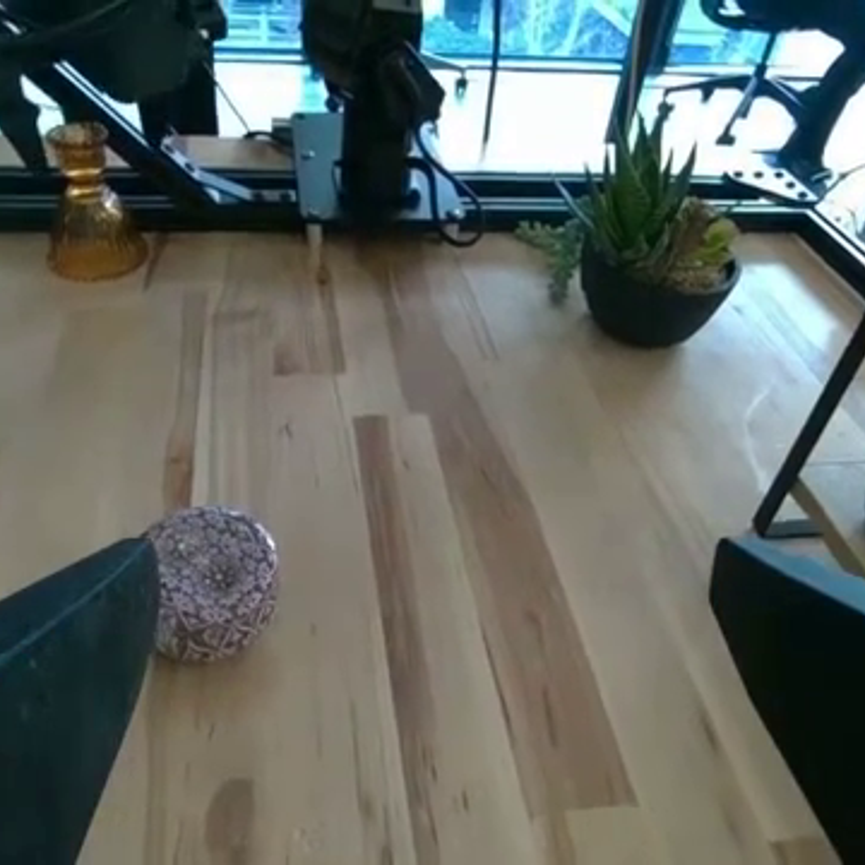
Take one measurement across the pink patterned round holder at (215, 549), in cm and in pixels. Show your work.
Physical size ≈ 6.3 cm
Opposite edges: (208, 509), (221, 657)
Apparent size = √((221 - 208)² + (657 - 509)²) = 149 px
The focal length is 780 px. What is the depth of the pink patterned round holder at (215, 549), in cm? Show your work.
Depth = focal length · physical size / apparent size = 780 · 6.3 / 149 = 33.0 cm
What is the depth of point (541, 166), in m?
0.69
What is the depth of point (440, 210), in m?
0.61
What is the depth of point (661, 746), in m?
0.32
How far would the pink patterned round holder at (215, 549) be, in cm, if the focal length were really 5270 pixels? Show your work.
Depth = focal length · physical size / apparent size = 5270 · 6.3 / 149 = 222.8 cm
